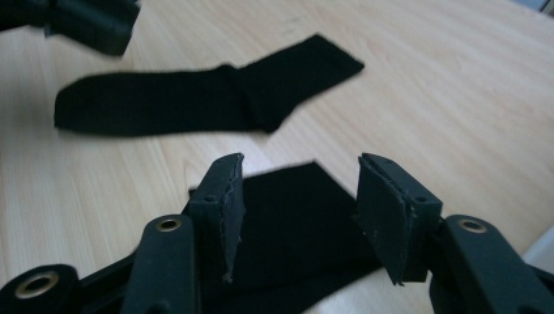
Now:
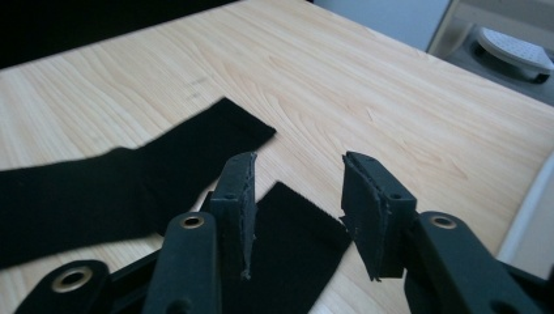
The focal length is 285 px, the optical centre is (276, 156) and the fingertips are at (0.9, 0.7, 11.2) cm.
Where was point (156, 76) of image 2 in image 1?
[254, 13]
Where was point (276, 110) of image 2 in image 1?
[364, 50]
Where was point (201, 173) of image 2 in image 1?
[297, 91]
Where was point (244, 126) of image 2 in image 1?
[334, 60]
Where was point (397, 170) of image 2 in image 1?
[481, 113]
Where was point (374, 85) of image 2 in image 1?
[467, 37]
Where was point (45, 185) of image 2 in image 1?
[170, 86]
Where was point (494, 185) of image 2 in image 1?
out of view
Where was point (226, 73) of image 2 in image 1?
[318, 15]
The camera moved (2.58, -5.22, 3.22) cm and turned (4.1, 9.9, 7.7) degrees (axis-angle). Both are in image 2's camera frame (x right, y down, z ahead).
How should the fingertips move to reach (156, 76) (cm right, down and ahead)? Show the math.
Same point in image 1: (254, 13)
Lens distortion: small
With the camera's turn undone = (254, 13) rotated by (-4.1, -9.9, -7.7) degrees = (187, 41)
Shift in y = 41 - 76 = -35 px
Pixels from centre = 41 - 156 = -115 px
Depth = (focal length * move down - pixels from centre * move ahead) / shift = (285 * (-5.22) - (-115) * 3.22) / (-35) = (-1487.7 - (-370.3)) / (-35) = -1117.4 / (-35) = 31.9 cm
Right of the camera = (x - centre x) * depth / focal length = (156 - 276) * 31.9 / 285 = -13.4 cm
Down from the camera = (y - centre y) * depth / focal length = (76 - 156) * 31.9 / 285 = -9.0 cm
From the fingertips = (right, down, depth) - fingertips = (-13.4, -9.0, 31.9) - (0.9, 0.7, 11.2) = (-14.3, -9.7, 20.7) cm
Would closing now pinch that exact spot? no
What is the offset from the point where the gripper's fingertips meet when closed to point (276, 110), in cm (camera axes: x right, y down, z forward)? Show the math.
Same point in image 1: (364, 50)
Lens distortion: small
With the camera's turn undone = (364, 50) rotated by (-4.1, -9.9, -7.7) degrees = (298, 69)
Shift in y = 69 - 110 = -41 px
Pixels from centre = 69 - 156 = -87 px
Depth = (focal length * move down - pixels from centre * move ahead) / shift = (285 * (-5.22) - (-87) * 3.22) / (-41) = (-1487.7 - (-280.14)) / (-41) = -1207.56 / (-41) = 29.5 cm
Right of the camera = (x - centre x) * depth / focal length = (276 - 276) * 29.5 / 285 = 0.0 cm
Down from the camera = (y - centre y) * depth / focal length = (110 - 156) * 29.5 / 285 = -4.8 cm
From the fingertips = (right, down, depth) - fingertips = (0.0, -4.8, 29.5) - (0.9, 0.7, 11.2) = (-0.9, -5.5, 18.3) cm
Would closing now pinch that exact spot? no
